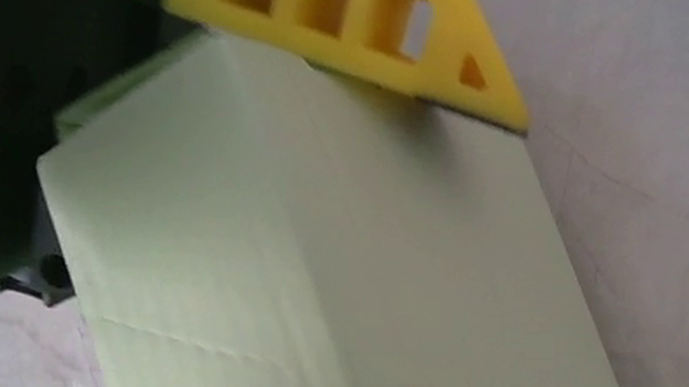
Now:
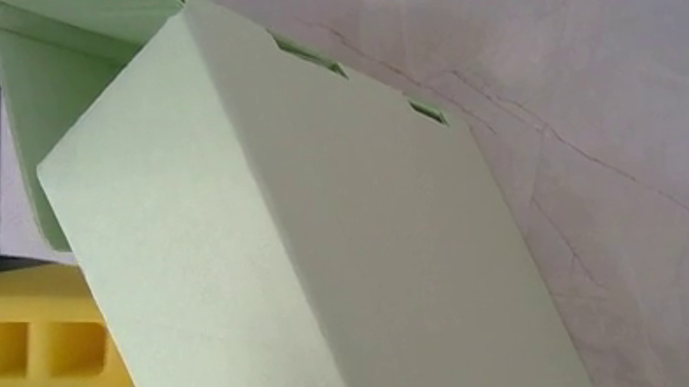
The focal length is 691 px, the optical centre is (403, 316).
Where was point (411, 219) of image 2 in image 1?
[461, 233]
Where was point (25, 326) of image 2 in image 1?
hidden
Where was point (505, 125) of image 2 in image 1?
[535, 148]
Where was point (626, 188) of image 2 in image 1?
[647, 208]
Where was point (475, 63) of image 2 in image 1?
hidden
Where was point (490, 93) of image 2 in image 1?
hidden
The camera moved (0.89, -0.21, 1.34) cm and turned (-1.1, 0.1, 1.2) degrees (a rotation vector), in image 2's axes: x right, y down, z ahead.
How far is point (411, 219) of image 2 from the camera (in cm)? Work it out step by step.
Match in image 1: (461, 233)
Lens distortion: small
Corrected for the turn = (461, 233) rotated by (1.1, -0.1, -1.2) degrees = (458, 218)
Parallax in x = 458 - 411 = 47 px
Pixels from centre = 458 - 403 = 55 px
Depth = (focal length * move right - pixels from centre * move ahead) / parallax = (691 * 0.89 - 55 * 1.34) / 47 = (614.99 - 73.7) / 47 = 541.29 / 47 = 11.5 cm
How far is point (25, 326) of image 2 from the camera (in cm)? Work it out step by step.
Match in image 1: hidden, so can't triangulate
Estimated depth ~ 12.8 cm
